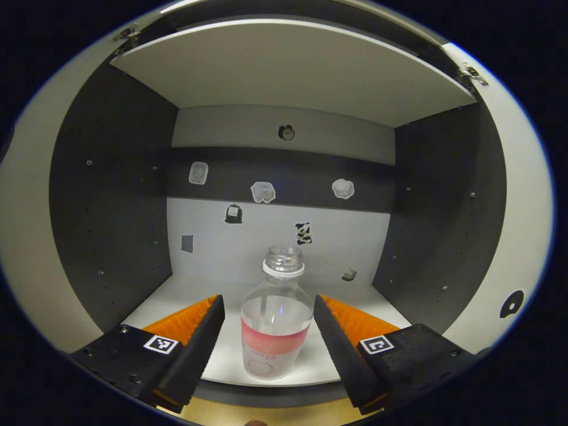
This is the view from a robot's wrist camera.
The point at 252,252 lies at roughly 39.8 centimeters from the camera.
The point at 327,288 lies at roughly 41.5 centimeters from the camera.
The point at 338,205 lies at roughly 39.7 centimeters from the camera.
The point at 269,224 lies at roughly 39.3 centimeters from the camera.
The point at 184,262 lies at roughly 38.9 centimeters from the camera.
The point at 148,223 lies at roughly 28.5 centimeters from the camera.
